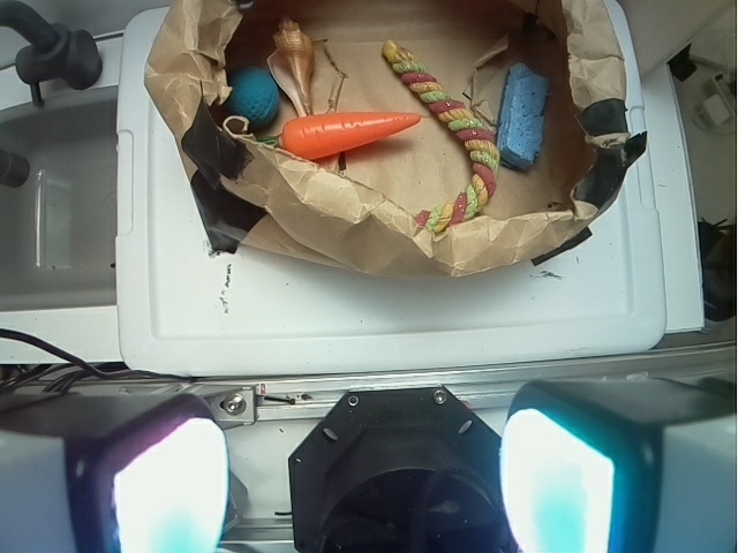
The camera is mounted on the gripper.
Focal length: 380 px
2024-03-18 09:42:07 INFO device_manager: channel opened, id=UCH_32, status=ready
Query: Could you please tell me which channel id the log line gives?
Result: The channel id is UCH_32.
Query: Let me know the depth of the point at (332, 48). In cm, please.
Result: 28.9
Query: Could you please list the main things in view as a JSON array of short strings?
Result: ["brown paper bag", "blue ball", "seashell", "orange carrot", "multicoloured twisted rope", "blue block", "white lid or tray", "grey sink", "black faucet", "black cables"]
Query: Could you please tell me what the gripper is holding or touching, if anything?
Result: The gripper doesn't appear to be holding or touching anything.
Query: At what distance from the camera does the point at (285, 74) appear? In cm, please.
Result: 27.3
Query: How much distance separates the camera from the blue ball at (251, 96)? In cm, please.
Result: 26.5
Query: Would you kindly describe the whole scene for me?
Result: An open brown paper bag with black tape on its rim rests on a white plastic surface beside a grey sink, with several small colourful items inside it. In the foreground are parts of the gripper, including a black mount in the middle and a brightly glowing piece on each side.
